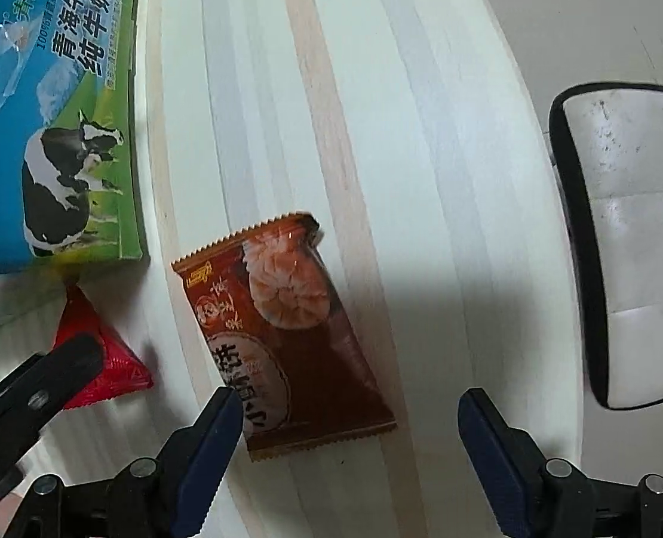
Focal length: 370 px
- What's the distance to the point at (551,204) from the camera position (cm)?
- It's about 10.3 centimeters away.
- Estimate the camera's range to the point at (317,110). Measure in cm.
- Depth: 12.3 centimeters.
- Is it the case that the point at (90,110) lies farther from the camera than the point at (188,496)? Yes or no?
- yes
